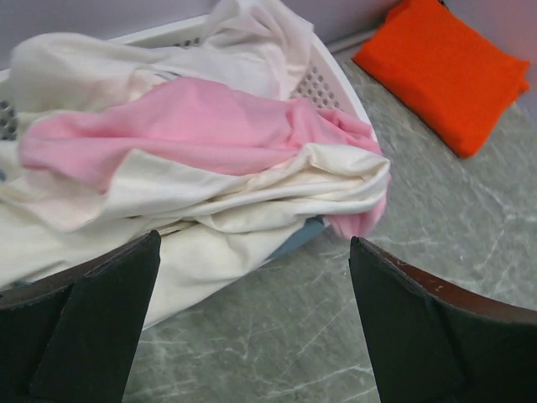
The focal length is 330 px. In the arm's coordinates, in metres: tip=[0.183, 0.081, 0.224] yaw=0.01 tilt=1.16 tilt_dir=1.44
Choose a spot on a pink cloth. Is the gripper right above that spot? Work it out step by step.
Pink cloth: at (195, 122)
Where the gripper would land: (217, 261)
Error right in the image ≈ -0.027 m
Error up in the image ≈ 0.089 m
Image right, in the arm's axes = (cos(yaw), sin(yaw)) = (cos(0.01), sin(0.01)) = (1.000, 0.010)
Image up, in the arm's axes = (-sin(yaw), cos(yaw)) = (-0.010, 1.000)
Move = error right · image right + error up · image up = -0.027 · (1.000, 0.010) + 0.089 · (-0.010, 1.000) = (-0.028, 0.089) m
Goal = tip + move = (0.183, 0.081) + (-0.028, 0.089) = (0.155, 0.170) m
Length of the move = √((-0.028)² + 0.089²) = 0.093 m
Lined up (within 0.02 m)? 0.093 ≥ 0.02, so no
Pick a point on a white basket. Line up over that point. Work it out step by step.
White basket: at (325, 84)
Where the gripper would land: (217, 261)
Error right in the image ≈ 0.116 m
Error up in the image ≈ 0.204 m
Image right, in the arm's axes = (cos(yaw), sin(yaw)) = (cos(0.01), sin(0.01)) = (1.000, 0.010)
Image up, in the arm's axes = (-sin(yaw), cos(yaw)) = (-0.010, 1.000)
Move = error right · image right + error up · image up = 0.116 · (1.000, 0.010) + 0.204 · (-0.010, 1.000) = (0.114, 0.205) m
Goal = tip + move = (0.183, 0.081) + (0.114, 0.205) = (0.297, 0.286) m
Length of the move = √(0.114² + 0.205²) = 0.235 m
Lined up before the move (within 0.02 m)? 0.235 ≥ 0.02, so no
